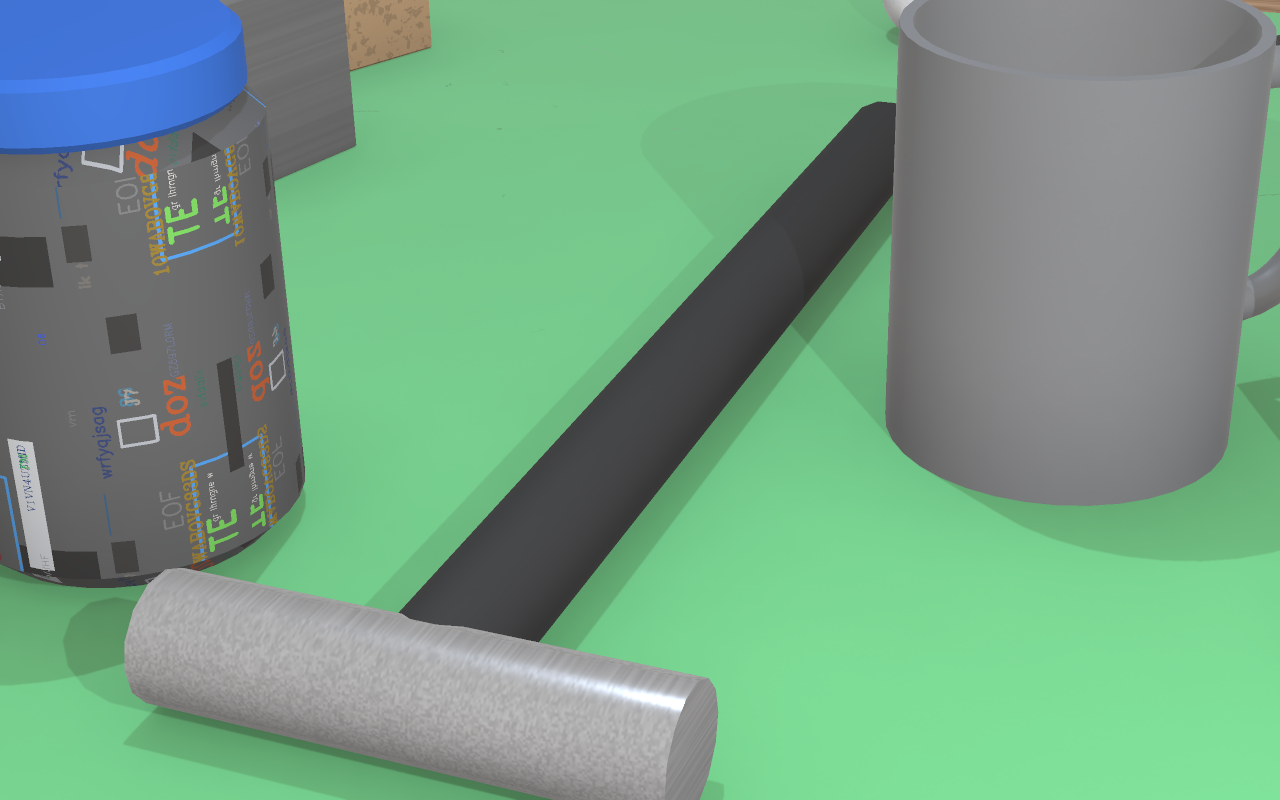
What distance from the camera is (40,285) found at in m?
0.409

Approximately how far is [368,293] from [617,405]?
14.4 cm

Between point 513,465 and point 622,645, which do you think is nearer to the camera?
point 622,645

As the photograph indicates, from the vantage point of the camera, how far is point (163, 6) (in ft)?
1.436

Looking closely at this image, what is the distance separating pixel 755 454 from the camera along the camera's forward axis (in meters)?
0.495

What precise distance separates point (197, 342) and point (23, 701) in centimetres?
7.9

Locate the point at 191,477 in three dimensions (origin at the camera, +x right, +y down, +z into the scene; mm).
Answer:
(-94, 16, 436)

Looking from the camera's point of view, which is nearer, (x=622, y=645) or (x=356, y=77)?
(x=622, y=645)

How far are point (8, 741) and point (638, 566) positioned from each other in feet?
0.441

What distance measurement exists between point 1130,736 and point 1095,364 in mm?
94

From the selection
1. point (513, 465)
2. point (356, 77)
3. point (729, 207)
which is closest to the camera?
point (513, 465)

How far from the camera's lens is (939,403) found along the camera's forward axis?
0.476 metres

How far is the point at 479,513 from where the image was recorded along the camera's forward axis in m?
0.473

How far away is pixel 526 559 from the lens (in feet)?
1.344

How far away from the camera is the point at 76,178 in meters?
0.401

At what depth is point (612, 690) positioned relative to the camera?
1.196 feet

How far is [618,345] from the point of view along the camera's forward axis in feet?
1.807

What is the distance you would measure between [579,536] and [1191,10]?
0.634 feet

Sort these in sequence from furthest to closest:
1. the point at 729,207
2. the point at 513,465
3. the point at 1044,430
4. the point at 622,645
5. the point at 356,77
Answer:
the point at 356,77 → the point at 729,207 → the point at 513,465 → the point at 1044,430 → the point at 622,645

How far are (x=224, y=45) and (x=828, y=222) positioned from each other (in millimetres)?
203

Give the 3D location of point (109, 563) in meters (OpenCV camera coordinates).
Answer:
(-0.112, 0.034, 0.438)

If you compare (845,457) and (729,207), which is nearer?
(845,457)

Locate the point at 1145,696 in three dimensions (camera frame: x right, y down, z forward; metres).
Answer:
(0.098, 0.057, 0.404)
